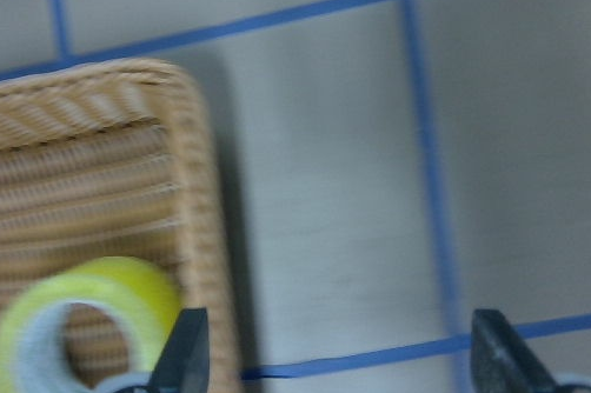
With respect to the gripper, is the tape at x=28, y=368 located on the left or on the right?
Confirmed: left.
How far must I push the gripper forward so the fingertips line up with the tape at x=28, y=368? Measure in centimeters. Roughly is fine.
That'd be 18 centimeters.
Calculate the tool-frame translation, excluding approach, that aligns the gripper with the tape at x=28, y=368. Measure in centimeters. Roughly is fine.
The gripper should go 19 centimeters left and 12 centimeters down.
